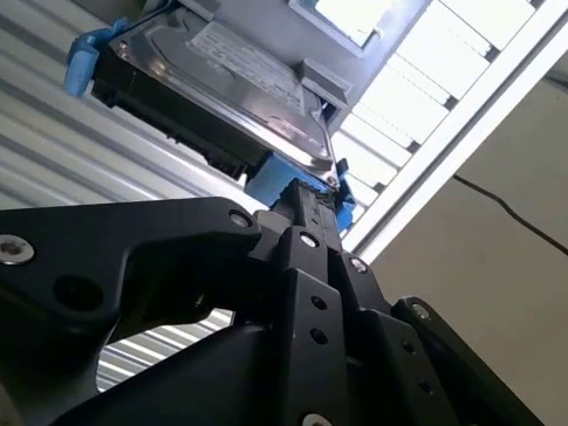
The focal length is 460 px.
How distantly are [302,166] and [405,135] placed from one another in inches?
7.16

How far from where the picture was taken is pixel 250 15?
0.290 meters

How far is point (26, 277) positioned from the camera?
66mm

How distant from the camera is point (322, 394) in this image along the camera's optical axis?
0.068m

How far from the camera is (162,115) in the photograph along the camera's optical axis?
0.171 meters

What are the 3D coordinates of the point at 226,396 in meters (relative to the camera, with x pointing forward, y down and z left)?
(0.069, 0.028, 0.009)

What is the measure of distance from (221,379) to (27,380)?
2.7cm

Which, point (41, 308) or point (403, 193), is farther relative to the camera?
point (403, 193)

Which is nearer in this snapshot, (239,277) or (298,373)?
(298,373)

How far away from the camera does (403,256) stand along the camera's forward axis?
137.2 centimetres

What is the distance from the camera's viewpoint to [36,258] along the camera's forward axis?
7.0 centimetres

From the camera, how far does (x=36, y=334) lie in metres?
0.063

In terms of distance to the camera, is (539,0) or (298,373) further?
(539,0)

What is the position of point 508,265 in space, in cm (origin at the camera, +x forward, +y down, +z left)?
(138.6, 16.0, -68.6)

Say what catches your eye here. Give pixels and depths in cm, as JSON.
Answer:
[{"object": "disk", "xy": [231, 75], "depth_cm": 20.2}]

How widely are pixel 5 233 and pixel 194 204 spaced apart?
0.041 meters

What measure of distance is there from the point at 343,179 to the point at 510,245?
1.321m

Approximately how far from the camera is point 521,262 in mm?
1380
